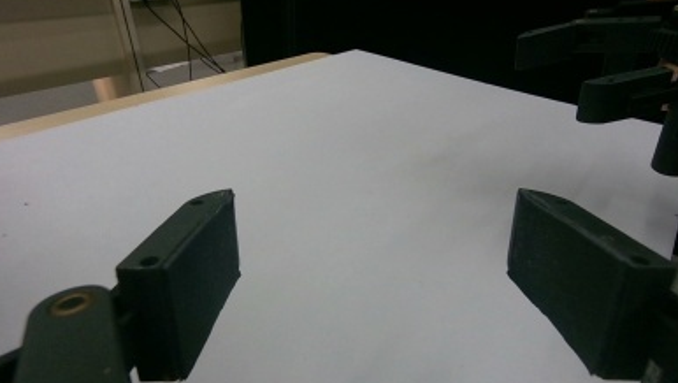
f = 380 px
Looking through the camera, pixel (452,151) is about 382 millimeters away.
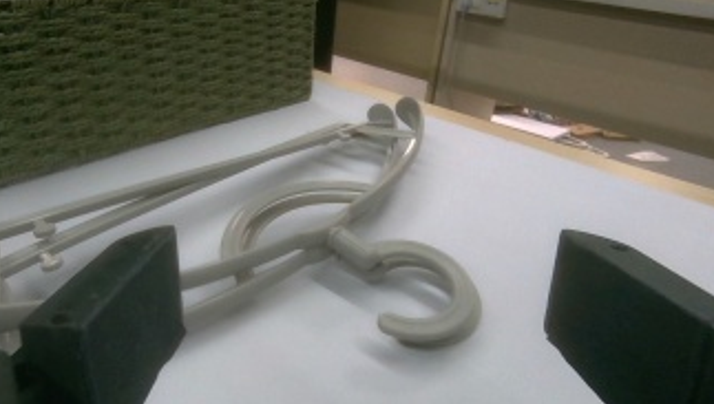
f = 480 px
Looking through the camera, pixel (467,367) is about 221 millimeters away.
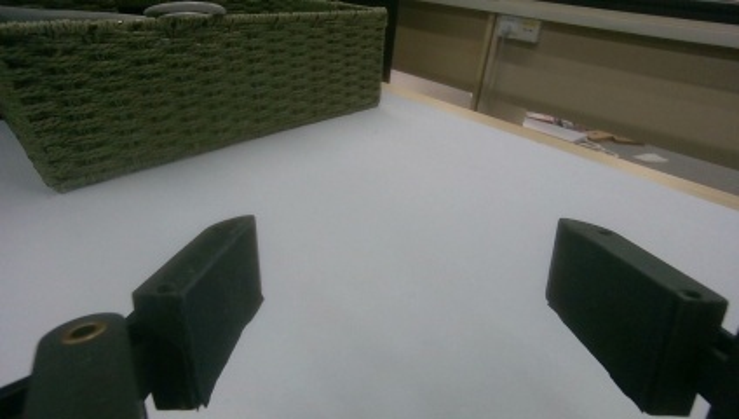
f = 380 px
Looking through the camera, pixel (567,182) is about 364 millimeters away.
